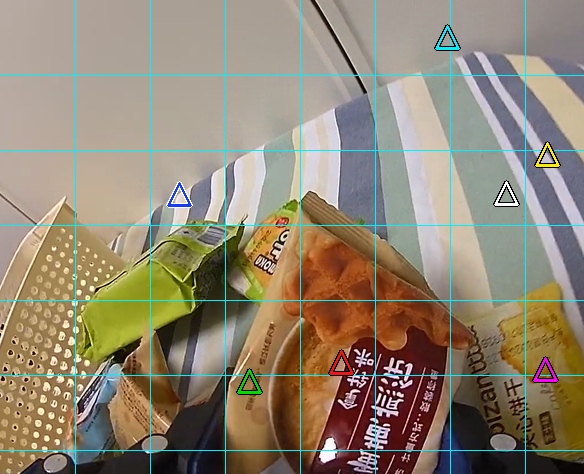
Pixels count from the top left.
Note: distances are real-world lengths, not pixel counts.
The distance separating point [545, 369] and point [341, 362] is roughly 9cm.
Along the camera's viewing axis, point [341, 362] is 8cm out.
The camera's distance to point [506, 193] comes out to 16cm.
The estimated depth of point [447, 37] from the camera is 23cm.
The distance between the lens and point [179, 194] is 37cm.
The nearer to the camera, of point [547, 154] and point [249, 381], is point [249, 381].
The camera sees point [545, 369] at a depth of 10cm.
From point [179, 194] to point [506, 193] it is 31cm.
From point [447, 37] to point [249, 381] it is 28cm.
